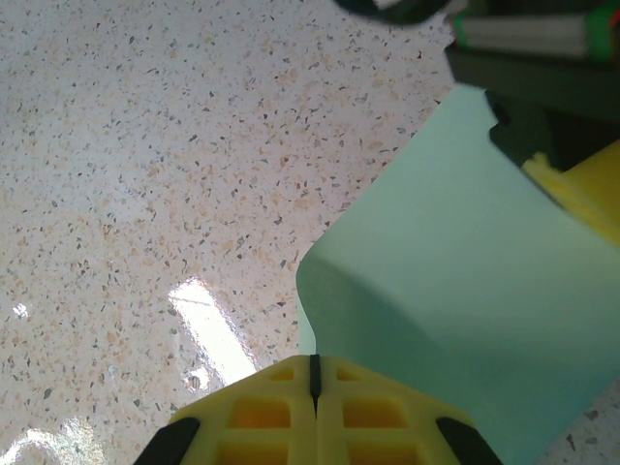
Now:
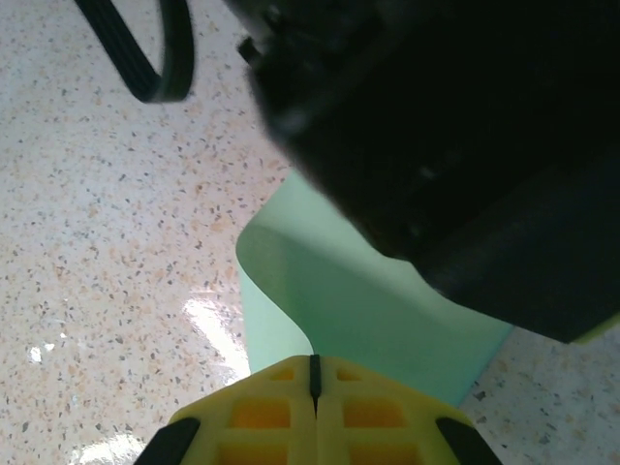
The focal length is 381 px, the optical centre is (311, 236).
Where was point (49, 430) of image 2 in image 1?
[77, 400]
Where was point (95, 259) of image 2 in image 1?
[151, 221]
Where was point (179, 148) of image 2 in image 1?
[265, 116]
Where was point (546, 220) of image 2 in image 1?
moved
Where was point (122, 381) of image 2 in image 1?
[171, 356]
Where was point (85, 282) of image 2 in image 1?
[137, 245]
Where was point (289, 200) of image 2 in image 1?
[390, 185]
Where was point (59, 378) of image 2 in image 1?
[94, 345]
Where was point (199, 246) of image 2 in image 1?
[278, 222]
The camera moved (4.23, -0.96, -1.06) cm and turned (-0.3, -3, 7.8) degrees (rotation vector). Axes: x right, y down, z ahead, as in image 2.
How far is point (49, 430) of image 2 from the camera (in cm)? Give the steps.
Match in image 1: (77, 400)
Lens distortion: small
Corrected for the turn = (77, 400) rotated by (0.3, 3, -7.8) degrees = (127, 421)
Shift in x = 127 - 49 = 78 px
Pixels from centre = 127 - 311 = -184 px
Depth = (focal length × move right - pixels from centre × move ahead) / shift = (381 × 4.23 - (-184) × (-1.06)) / 78 = (1611.63 - 195.04) / 78 = 1416.59 / 78 = 18.2 cm
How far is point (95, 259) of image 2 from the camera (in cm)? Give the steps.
Match in image 1: (151, 221)
Lens distortion: small
Corrected for the turn = (151, 221) rotated by (0.3, 3, -7.8) degrees = (173, 239)
Shift in x = 173 - 95 = 78 px
Pixels from centre = 173 - 311 = -138 px
Depth = (focal length × move right - pixels from centre × move ahead) / shift = (381 × 4.23 - (-138) × (-1.06)) / 78 = (1611.63 - 146.28) / 78 = 1465.35 / 78 = 18.8 cm
